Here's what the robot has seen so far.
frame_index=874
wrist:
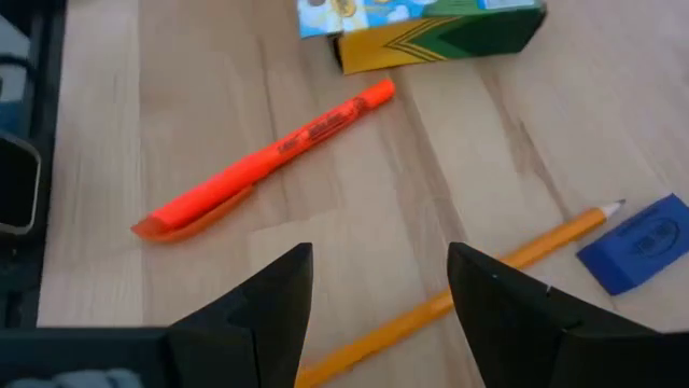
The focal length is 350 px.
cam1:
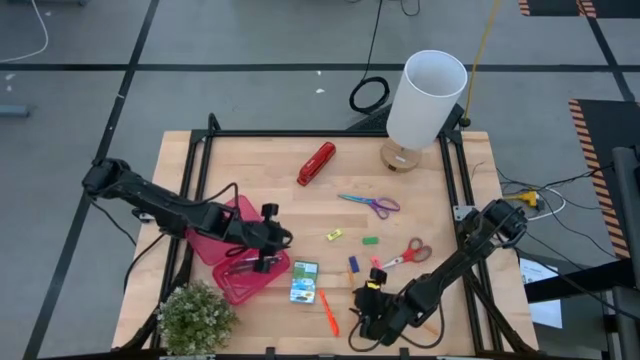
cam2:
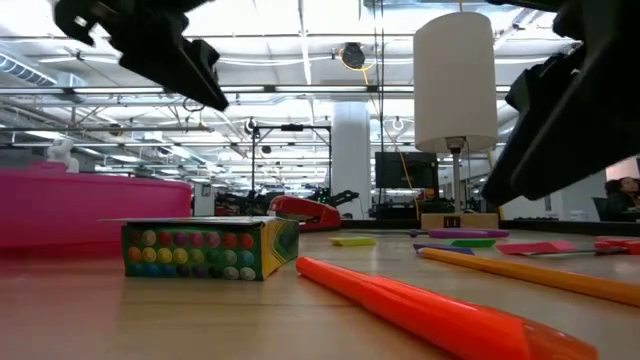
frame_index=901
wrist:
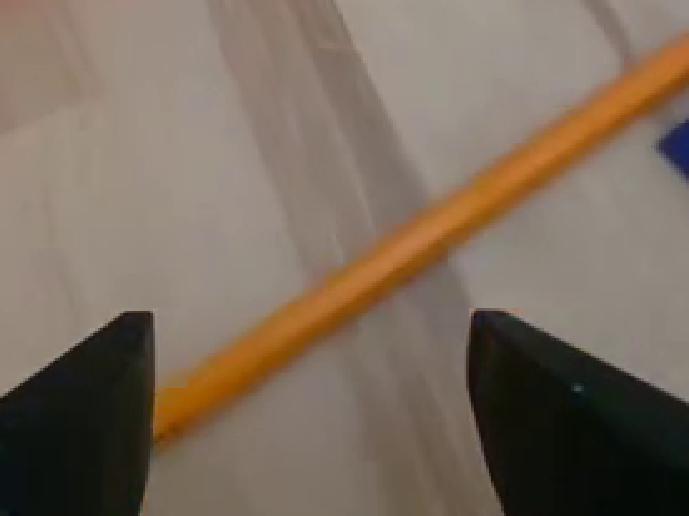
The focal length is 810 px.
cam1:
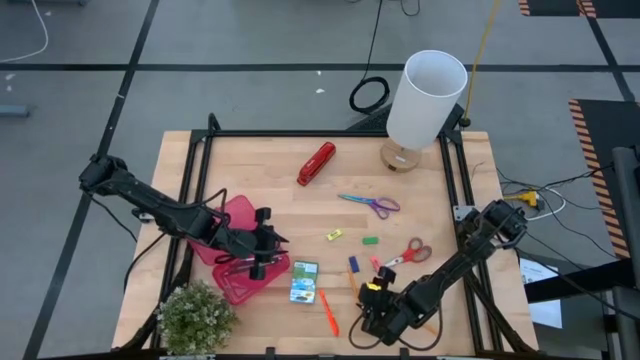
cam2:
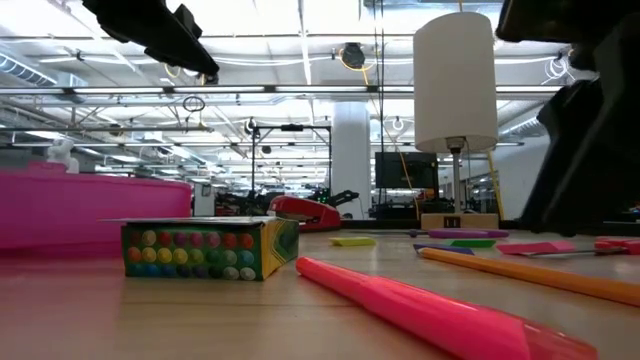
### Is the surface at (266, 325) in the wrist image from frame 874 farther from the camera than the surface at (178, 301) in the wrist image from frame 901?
No

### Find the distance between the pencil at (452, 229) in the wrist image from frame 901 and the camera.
5.5 in

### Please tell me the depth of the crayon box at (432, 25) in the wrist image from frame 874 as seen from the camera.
6.5 in

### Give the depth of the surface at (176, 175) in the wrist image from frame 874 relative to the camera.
6.6 in

